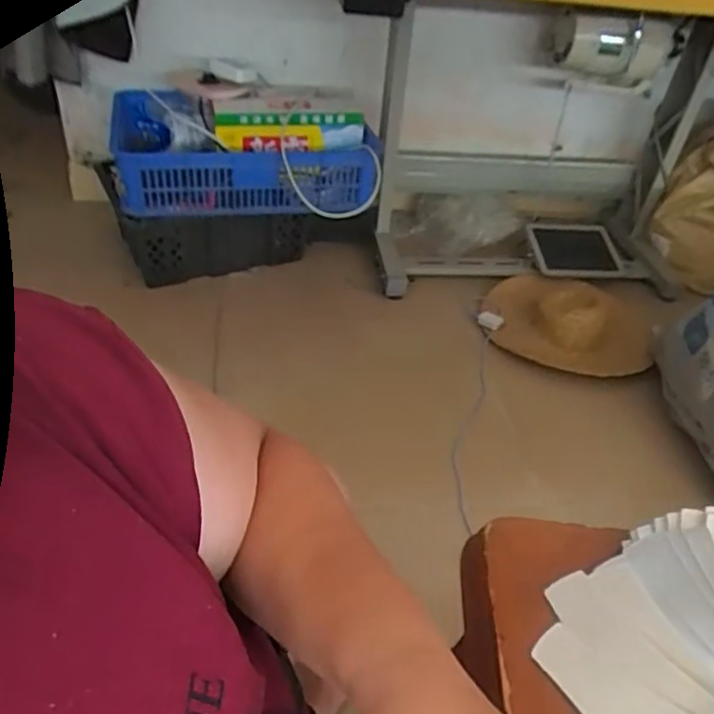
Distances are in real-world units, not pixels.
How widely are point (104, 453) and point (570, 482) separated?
1.10 meters

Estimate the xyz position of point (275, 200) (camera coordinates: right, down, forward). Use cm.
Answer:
(-17.8, -34.5, 139.2)

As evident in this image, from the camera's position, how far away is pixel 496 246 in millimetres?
1772

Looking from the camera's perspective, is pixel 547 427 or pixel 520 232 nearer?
pixel 547 427

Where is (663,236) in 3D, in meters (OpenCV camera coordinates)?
(0.866, -0.340, 1.789)

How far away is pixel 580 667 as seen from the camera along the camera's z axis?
0.47m

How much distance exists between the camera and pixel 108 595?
0.24m

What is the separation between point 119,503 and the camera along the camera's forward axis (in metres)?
0.26

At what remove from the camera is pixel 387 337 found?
5.051ft

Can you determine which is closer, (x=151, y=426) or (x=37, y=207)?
(x=151, y=426)

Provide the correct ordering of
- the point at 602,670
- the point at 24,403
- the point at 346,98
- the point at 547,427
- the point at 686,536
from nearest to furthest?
the point at 24,403 → the point at 602,670 → the point at 686,536 → the point at 547,427 → the point at 346,98

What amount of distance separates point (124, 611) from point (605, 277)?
5.807 feet

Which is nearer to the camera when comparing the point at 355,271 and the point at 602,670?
the point at 602,670

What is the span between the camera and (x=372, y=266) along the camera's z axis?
1.60 m

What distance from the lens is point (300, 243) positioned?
1.61m

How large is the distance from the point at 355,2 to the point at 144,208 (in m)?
0.58

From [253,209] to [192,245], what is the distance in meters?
0.16

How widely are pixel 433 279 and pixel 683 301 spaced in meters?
0.66

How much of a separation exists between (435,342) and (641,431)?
1.576 ft

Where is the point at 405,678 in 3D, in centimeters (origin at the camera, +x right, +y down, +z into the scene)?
(2.2, 14.4, 28.4)

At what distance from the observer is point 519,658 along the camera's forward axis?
1.557 ft

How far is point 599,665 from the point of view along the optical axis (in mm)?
467

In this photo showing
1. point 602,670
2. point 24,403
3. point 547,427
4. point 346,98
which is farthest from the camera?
point 346,98
